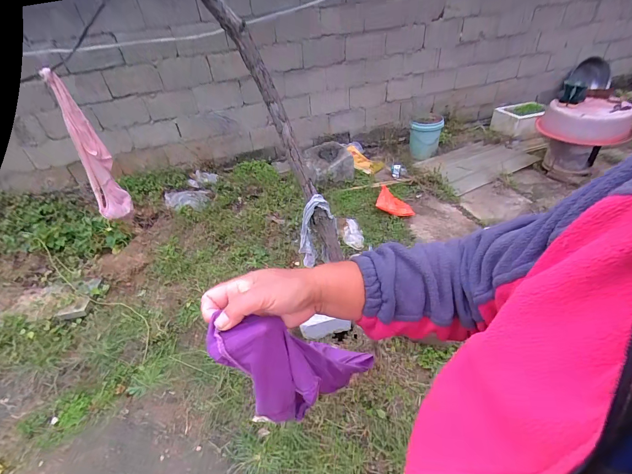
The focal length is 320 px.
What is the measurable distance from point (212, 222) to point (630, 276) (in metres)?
2.494

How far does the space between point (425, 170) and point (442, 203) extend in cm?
39.8

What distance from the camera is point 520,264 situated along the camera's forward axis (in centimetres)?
26.7

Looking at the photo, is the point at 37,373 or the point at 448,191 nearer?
the point at 37,373

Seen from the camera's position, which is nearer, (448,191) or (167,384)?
(167,384)

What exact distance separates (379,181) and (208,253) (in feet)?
4.814

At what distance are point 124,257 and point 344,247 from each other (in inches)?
58.84

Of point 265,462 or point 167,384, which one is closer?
point 265,462

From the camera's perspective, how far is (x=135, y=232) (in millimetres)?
2381

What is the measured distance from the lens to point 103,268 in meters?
2.065

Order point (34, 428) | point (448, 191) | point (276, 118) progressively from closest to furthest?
point (276, 118), point (34, 428), point (448, 191)

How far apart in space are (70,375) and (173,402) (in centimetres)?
61.9

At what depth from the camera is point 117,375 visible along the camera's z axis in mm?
1555

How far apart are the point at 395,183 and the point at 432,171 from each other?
32.1 centimetres

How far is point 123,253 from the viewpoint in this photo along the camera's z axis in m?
2.166

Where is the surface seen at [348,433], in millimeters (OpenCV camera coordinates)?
(127, 765, 1229)

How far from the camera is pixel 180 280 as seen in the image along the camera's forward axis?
1950 millimetres

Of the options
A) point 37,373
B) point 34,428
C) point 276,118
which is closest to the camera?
point 276,118

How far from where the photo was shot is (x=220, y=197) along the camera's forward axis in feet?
8.836

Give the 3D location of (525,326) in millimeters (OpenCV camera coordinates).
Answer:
(135, 58, 204)

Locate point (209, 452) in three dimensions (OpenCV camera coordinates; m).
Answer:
(-0.420, 0.853, 1.246)

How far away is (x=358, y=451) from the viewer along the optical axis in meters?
1.186

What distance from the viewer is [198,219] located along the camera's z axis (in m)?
2.478
